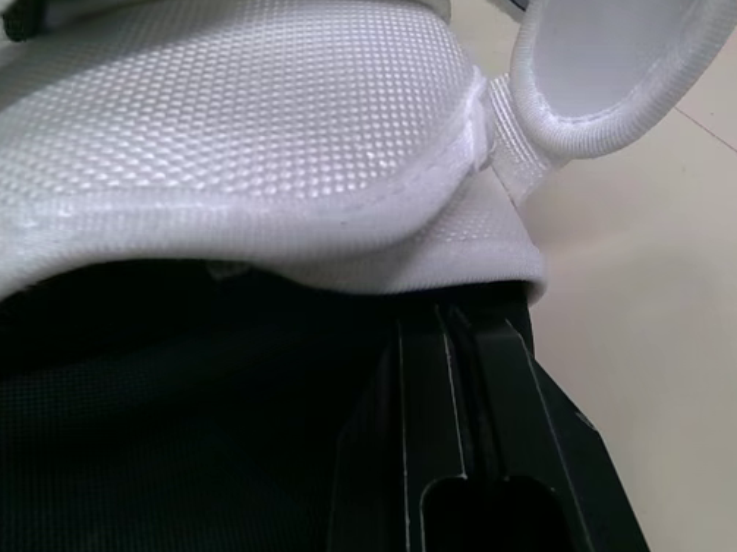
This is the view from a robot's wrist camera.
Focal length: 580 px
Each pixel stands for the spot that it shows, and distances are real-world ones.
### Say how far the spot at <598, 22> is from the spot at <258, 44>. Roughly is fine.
5 centimetres or so.

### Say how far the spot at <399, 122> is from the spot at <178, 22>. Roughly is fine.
3 centimetres or so.

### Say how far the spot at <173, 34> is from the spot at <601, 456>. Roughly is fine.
7 centimetres or so.

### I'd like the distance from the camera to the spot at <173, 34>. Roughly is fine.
The depth is 8 centimetres.

